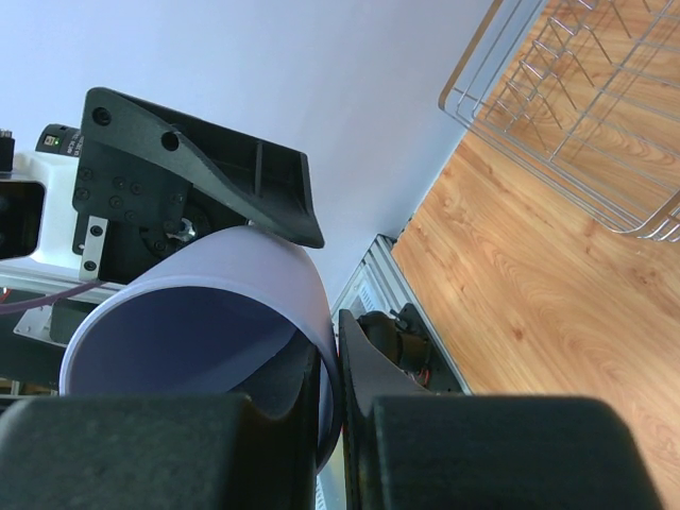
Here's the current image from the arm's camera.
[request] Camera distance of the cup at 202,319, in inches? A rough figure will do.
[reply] Approximately 7 inches.
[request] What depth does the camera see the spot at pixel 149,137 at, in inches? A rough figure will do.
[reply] Approximately 7 inches.
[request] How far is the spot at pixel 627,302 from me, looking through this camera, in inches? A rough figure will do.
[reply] Approximately 18 inches.
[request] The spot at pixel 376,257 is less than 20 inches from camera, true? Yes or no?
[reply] No.
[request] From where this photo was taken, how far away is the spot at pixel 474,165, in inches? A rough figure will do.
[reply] Approximately 28 inches.
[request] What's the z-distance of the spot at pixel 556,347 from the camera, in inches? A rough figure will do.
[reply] Approximately 20 inches.
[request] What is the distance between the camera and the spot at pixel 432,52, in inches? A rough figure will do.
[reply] Approximately 28 inches.
